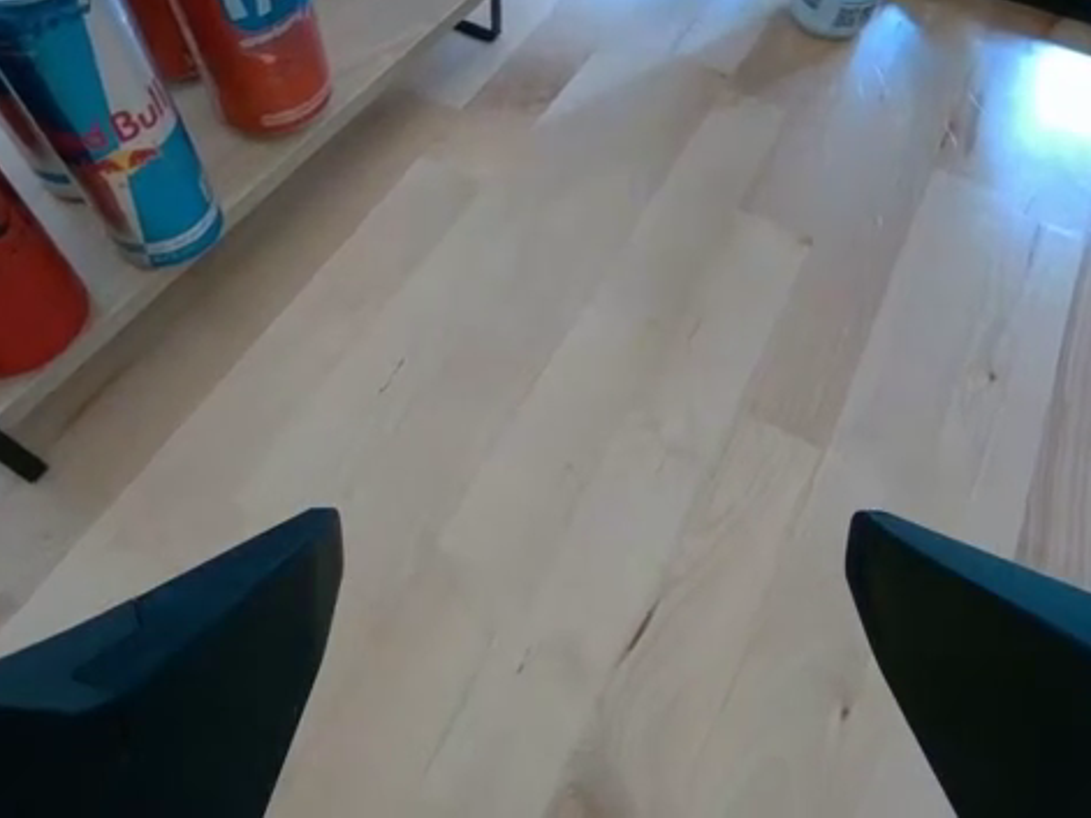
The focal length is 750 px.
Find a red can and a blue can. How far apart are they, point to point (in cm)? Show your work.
Red can: pixel (170, 40), depth ~ 38.3 cm
Blue can: pixel (56, 28), depth ~ 25.6 cm
Difference in the image plane ~ 6.2 cm
Depth difference = 38.3 - 25.6 = 12.7 cm
Total distance = sqrt(difference in the image plane**2 + depth difference**2) = sqrt(6.2**2 + 12.7**2) = 14.1 cm
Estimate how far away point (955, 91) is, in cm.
50.2
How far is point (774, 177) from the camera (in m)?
0.458
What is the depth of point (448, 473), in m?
0.357
